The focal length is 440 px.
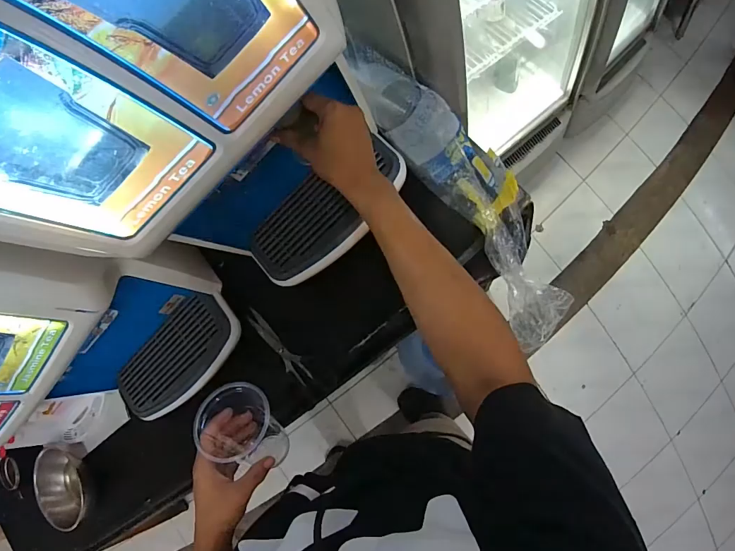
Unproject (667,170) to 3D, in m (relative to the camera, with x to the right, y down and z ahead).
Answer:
(1.202, -0.419, 1.371)

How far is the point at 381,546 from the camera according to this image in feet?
1.047

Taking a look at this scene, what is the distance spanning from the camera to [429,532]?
31.0 cm

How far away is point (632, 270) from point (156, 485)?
156.9 centimetres

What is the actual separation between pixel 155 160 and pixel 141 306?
404 millimetres

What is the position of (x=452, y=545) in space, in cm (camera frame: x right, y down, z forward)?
(7.3, 19.3, 27.2)

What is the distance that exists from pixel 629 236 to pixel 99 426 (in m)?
1.707

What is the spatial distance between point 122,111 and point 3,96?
79 mm

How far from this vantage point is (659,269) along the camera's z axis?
1323mm

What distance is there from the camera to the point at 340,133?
0.415 metres

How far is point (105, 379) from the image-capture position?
65.3 centimetres

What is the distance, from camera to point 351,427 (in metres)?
1.404

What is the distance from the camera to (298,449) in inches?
54.27

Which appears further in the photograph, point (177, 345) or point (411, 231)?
point (177, 345)

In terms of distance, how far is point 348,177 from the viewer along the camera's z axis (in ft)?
1.377

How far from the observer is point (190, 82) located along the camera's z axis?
9.61 inches

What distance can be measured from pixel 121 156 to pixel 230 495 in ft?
1.147

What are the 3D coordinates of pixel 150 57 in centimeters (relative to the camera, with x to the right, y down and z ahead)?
(-11.7, -13.2, 20.7)

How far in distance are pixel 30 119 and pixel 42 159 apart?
3.3 cm
